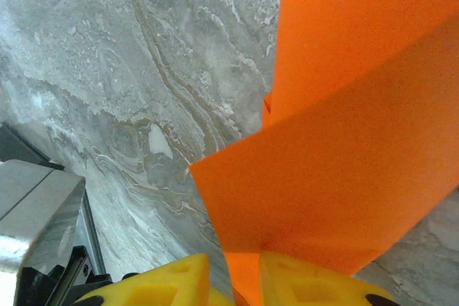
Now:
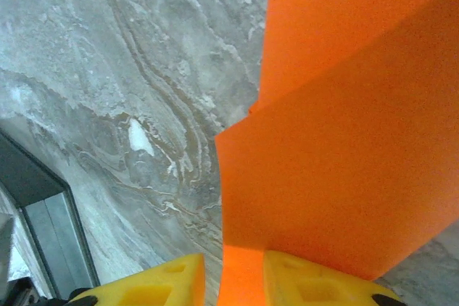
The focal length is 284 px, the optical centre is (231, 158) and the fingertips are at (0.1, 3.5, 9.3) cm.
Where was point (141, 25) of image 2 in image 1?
[167, 39]
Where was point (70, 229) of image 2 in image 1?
[83, 230]
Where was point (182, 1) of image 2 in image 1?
[207, 20]
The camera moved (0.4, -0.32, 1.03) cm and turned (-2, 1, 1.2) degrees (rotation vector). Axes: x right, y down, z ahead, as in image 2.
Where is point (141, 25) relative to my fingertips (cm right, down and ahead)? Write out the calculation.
Same point in image 1: (167, 39)
Lens distortion: small
With the camera's turn undone = (167, 39) rotated by (2, -1, -1.2) degrees = (158, 28)
Disparity in x = 158 - 141 = 17 px
Pixels from centre = 158 - 231 = -73 px
Depth = (focal length × move right - pixels from centre × move ahead) / disparity = (284 × 0.4 - (-73) × 1.03) / 17 = (113.6 - (-75.19)) / 17 = 188.79 / 17 = 11.1 cm
Right of the camera = (x - centre x) × depth / focal length = (141 - 231) × 11.1 / 284 = -3.5 cm
Down from the camera = (y - centre y) × depth / focal length = (25 - 158) × 11.1 / 284 = -5.2 cm
Offset = (right, down, depth) - fingertips = (-3.5, -5.2, 11.1) - (0.1, 3.5, 9.3) = (-3.6, -8.7, 1.8) cm
Between the fingers? no
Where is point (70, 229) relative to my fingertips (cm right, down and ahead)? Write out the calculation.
Same point in image 1: (83, 230)
Lens distortion: small
With the camera's turn undone = (83, 230) rotated by (2, -1, -1.2) degrees = (79, 223)
Disparity in x = 79 - 70 = 9 px, too small to triangulate
Depth ≈ 27.3 cm
Right of the camera = (x - centre x) × depth / focal length = (70 - 231) × 27.3 / 284 = -15.5 cm
Down from the camera = (y - centre y) × depth / focal length = (229 - 158) × 27.3 / 284 = 6.8 cm
Offset = (right, down, depth) - fingertips = (-15.5, 6.8, 27.3) - (0.1, 3.5, 9.3) = (-15.6, 3.3, 18.0) cm
Between the fingers? no
